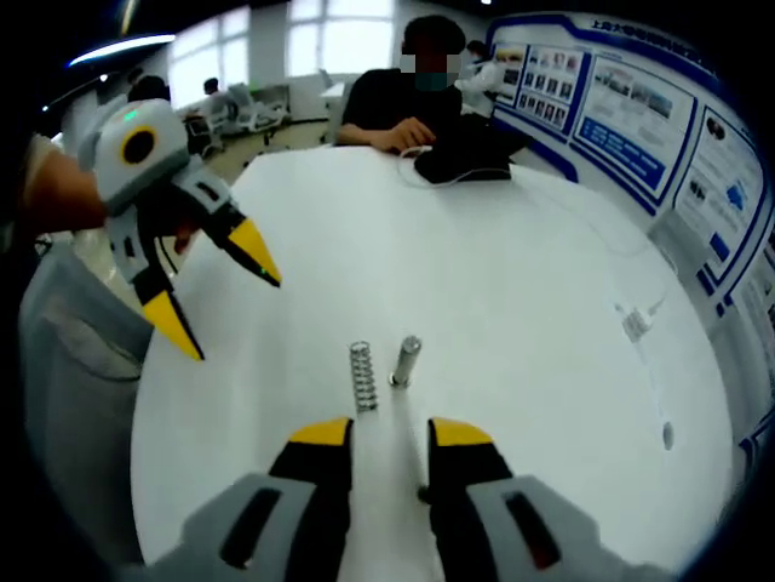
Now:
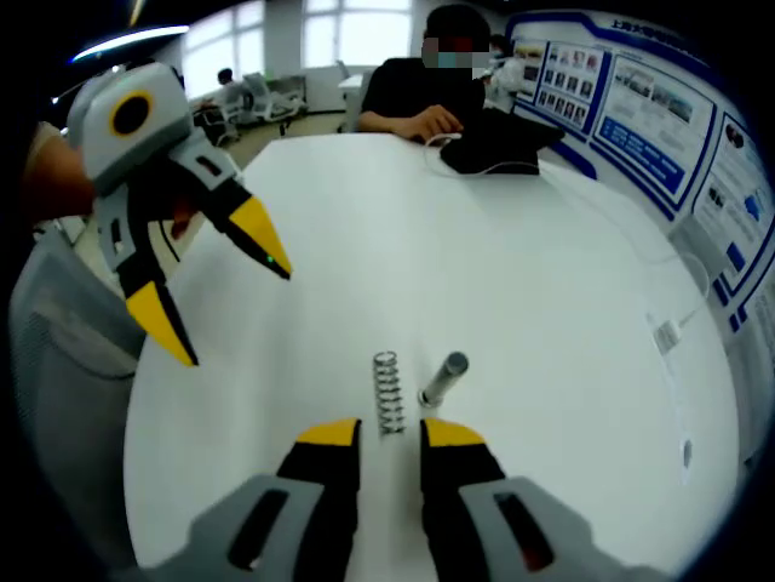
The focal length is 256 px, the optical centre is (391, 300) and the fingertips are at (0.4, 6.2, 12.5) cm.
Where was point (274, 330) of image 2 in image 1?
[268, 332]
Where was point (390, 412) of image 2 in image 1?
[364, 392]
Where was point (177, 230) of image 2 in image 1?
[180, 245]
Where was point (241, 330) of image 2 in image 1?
[239, 331]
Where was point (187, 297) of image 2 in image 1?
[189, 304]
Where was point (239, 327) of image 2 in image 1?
[237, 329]
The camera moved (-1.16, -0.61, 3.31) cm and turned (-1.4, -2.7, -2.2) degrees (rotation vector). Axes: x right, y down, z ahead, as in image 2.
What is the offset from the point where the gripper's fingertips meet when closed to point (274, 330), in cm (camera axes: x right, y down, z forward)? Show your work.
Match in image 1: (268, 332)
Lens distortion: small
With the camera's turn undone = (268, 332) rotated by (1.4, 2.7, 2.2) degrees = (282, 321)
Parallax in y = 321 − 330 = -9 px, too small to triangulate
Estimated depth ≈ 17.4 cm
Right of the camera ≈ -8.7 cm
Down from the camera ≈ 2.2 cm
Offset = (right, down, depth) − fingertips = (-8.7, 2.2, 17.4) − (0.4, 6.2, 12.5) = (-9.1, -4.0, 4.9) cm
If I closed now, would that point be between the fingertips? no
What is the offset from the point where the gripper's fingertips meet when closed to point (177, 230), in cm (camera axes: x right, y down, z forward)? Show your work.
Match in image 1: (180, 245)
Lens distortion: noticeable, but triangulation still works here
With the camera's turn undone = (180, 245) rotated by (1.4, 2.7, 2.2) degrees = (201, 233)
Parallax in x = 201 − 177 = 24 px
Pixels from centre = 201 − 391 = -190 px
Depth = (focal length × move right − pixels from centre × move ahead) / parallax = (256 × (-1.16) − (-190) × 3.31) / 24 = (-296.96 − (-628.9)) / 24 = 331.94 / 24 = 13.8 cm
Right of the camera ≈ -16.3 cm
Down from the camera ≈ -5.3 cm
Offset = (right, down, depth) − fingertips = (-16.3, -5.3, 13.8) − (0.4, 6.2, 12.5) = (-16.7, -11.5, 1.3) cm
If I closed now, would that point be between the fingertips? no
